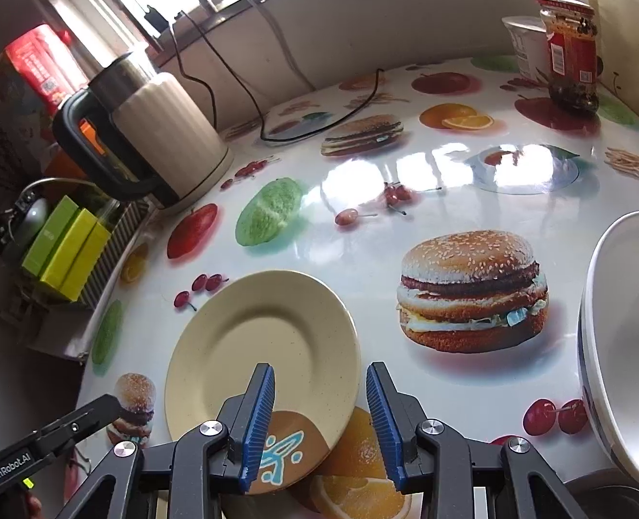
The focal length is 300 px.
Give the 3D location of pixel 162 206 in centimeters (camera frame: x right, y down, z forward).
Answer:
(-22.8, -8.3, 38.5)

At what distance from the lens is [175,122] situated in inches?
12.65

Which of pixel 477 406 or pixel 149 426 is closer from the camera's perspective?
pixel 477 406

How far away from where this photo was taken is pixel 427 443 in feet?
0.198

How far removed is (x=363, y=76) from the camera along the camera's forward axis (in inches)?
17.08

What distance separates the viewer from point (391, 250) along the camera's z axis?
0.199 metres

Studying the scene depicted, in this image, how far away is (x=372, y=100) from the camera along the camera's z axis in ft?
1.176

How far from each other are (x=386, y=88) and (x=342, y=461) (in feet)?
1.429

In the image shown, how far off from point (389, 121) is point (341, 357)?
273 millimetres

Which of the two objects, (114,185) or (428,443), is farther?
(114,185)

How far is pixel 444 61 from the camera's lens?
378 mm

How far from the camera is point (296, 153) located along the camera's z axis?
1.113ft

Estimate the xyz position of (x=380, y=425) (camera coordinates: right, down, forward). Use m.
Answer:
(0.019, 0.049, 0.077)

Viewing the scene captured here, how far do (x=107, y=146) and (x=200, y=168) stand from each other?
0.136 meters

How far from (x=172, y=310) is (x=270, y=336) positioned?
0.138 metres

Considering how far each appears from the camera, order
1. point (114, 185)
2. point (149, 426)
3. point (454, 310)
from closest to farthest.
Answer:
point (454, 310), point (149, 426), point (114, 185)

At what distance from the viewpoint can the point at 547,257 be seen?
0.477 feet

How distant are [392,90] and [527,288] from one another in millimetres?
332

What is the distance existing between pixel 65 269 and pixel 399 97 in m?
0.568

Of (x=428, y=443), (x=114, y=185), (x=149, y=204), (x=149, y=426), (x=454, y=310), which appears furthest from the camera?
(x=149, y=204)

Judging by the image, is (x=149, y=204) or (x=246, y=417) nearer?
(x=246, y=417)

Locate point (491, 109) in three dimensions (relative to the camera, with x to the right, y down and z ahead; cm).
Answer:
(18.6, -17.0, 25.5)

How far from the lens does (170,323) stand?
0.835ft
